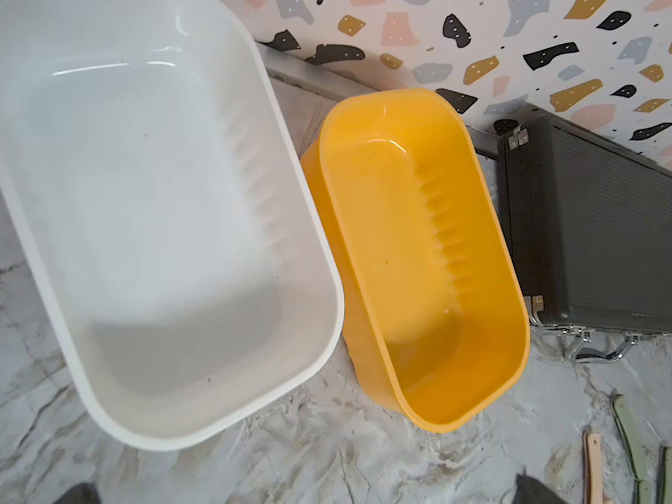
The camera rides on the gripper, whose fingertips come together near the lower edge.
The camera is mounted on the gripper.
Prompt: How big is the gap between the gripper tips and the white tub seen at [121, 99] (inches)? Tell me briefly.
Response: It measures 11.1 inches.

Prompt: Robot, how far forward along the gripper's pointing direction is the yellow tub seen at [438, 339] from your fingertips (inches)? Tell me briefly.
Response: I'd say 10.2 inches.

Prompt: Before grasping the yellow tub seen at [438, 339], should you move the gripper right?
Response: yes

